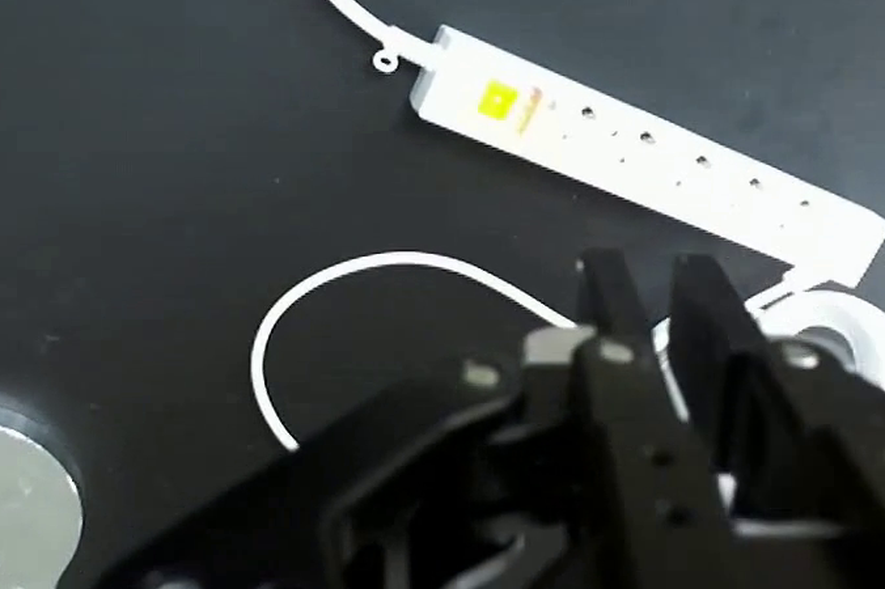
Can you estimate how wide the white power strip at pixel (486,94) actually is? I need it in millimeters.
Around 53mm
